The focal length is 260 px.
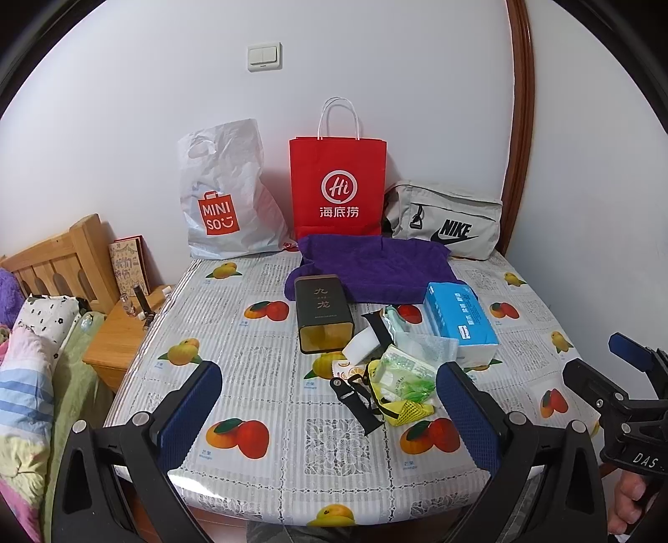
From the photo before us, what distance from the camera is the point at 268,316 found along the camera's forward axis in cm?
45.0

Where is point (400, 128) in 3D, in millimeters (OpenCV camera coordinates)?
(199, -454, 597)

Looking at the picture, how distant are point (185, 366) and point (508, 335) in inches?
23.10

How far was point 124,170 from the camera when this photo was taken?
1.833 feet

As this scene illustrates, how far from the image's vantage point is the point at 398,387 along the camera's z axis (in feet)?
0.925

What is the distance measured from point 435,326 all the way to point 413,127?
0.559 m

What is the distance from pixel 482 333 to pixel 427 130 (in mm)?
591

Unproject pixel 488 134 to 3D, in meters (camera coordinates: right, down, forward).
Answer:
(0.509, -0.501, 0.594)

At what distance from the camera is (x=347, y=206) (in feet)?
1.996

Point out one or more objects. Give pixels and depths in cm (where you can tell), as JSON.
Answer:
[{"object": "yellow mesh pouch", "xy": [407, 412]}, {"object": "black strap", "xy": [359, 401], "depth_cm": 31.4}, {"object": "green wipes packet", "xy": [401, 370], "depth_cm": 27.1}, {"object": "table", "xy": [258, 359], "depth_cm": 37.6}]

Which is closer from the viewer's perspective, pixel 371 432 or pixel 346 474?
pixel 346 474

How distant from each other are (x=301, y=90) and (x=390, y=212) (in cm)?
41.4

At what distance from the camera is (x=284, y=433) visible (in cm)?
28.1

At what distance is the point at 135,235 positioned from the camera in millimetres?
695

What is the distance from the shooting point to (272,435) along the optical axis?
0.278 meters

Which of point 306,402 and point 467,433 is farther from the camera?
point 306,402

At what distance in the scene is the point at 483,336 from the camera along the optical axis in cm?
33.7

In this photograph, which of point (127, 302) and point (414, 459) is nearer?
point (414, 459)
